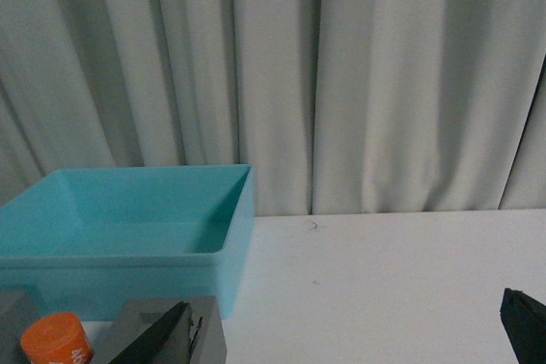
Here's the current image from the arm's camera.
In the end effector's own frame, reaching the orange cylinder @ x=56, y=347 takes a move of 0.222 m to the left, 0.195 m down and 0.156 m forward.
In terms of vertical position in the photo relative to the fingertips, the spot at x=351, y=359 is further down.
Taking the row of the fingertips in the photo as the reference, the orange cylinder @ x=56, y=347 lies below it.
